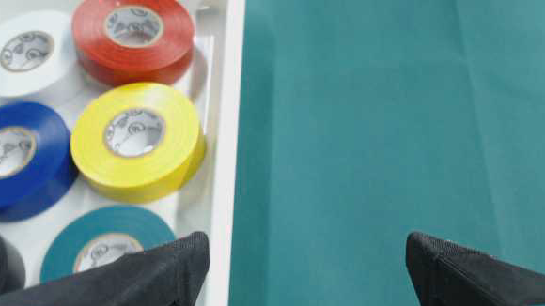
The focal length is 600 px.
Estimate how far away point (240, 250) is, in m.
0.33
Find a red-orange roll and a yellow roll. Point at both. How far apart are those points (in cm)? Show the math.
Red-orange roll: at (130, 41), depth ~ 37.4 cm
Yellow roll: at (138, 145), depth ~ 36.2 cm
Offset across the image ~ 6.8 cm
Depth offset = 37.4 - 36.2 = 1.2 cm
Distance = sqrt(offset across the image**2 + depth offset**2) = sqrt(6.8**2 + 1.2**2) = 6.9 cm
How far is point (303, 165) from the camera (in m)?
0.35
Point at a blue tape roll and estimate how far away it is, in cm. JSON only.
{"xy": [34, 168], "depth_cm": 33.7}
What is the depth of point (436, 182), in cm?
33.4
